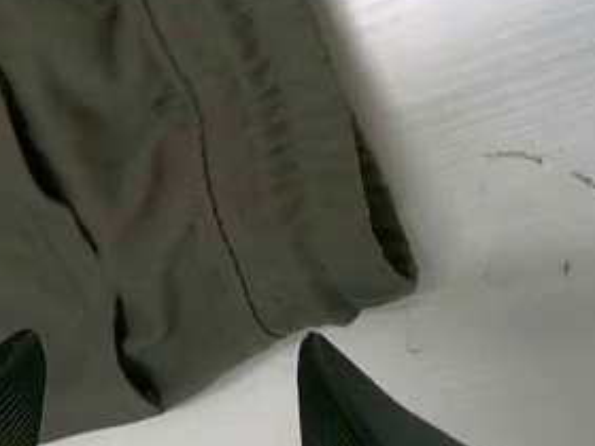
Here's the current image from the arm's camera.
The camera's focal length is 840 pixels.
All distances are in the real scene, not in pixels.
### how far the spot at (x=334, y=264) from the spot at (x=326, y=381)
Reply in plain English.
Looks like 13.5 cm.

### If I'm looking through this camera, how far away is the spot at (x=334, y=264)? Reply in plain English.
It's about 25.2 cm away.

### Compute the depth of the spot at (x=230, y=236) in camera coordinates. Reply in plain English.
It's roughly 25.8 cm from the lens.

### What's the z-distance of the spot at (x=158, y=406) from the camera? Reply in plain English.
About 29.7 cm from the camera.

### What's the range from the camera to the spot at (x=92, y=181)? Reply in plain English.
26.7 cm or so.

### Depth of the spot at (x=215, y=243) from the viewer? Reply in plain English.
26.1 cm or so.

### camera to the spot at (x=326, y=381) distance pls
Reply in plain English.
It's roughly 11.7 cm from the lens.

